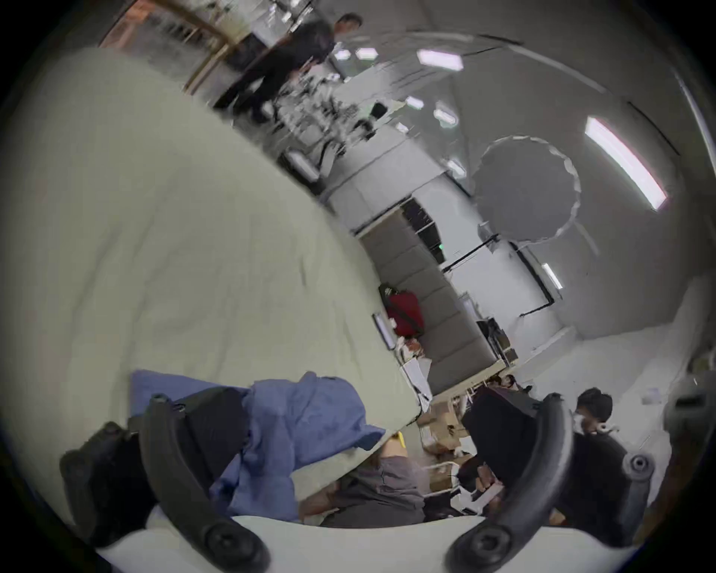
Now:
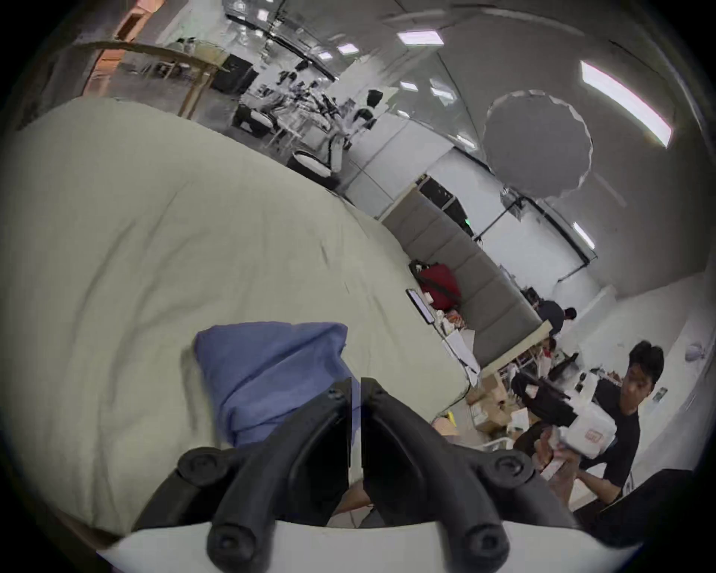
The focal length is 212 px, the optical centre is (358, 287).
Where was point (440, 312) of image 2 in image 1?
[401, 339]
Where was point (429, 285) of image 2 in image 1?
[395, 310]
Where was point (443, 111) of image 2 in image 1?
[440, 134]
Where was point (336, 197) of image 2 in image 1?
[321, 211]
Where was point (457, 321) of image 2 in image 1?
[416, 349]
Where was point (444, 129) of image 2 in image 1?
[438, 152]
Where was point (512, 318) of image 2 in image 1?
[469, 353]
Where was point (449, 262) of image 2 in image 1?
[417, 290]
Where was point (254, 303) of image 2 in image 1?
[235, 324]
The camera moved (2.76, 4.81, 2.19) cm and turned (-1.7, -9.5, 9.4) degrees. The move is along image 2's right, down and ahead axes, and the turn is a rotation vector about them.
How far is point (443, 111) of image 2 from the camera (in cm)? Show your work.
Match in image 1: (440, 134)
Lens distortion: too large to triangulate
Depth ≈ 601.7 cm
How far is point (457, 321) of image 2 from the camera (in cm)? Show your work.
Match in image 1: (416, 349)
Lens distortion: too large to triangulate
Depth ≈ 86.0 cm
